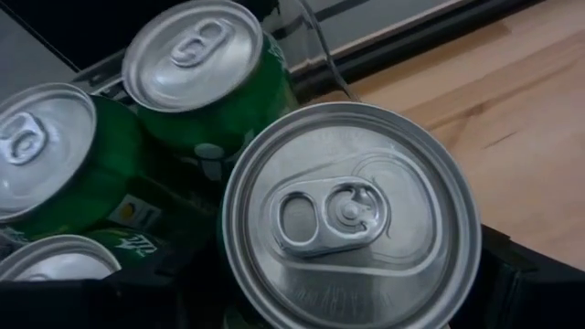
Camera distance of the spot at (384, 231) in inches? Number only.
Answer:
2.7
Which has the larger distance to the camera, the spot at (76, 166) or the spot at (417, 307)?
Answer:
spot at (76, 166)
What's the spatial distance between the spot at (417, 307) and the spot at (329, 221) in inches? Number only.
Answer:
1.0
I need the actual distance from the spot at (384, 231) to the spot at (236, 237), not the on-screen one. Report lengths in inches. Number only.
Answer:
1.4
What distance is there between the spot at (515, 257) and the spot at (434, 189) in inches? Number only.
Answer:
0.9
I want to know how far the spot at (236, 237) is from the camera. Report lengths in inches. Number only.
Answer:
2.8
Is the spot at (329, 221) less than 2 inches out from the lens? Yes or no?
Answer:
No.
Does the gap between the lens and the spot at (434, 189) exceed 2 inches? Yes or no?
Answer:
Yes.
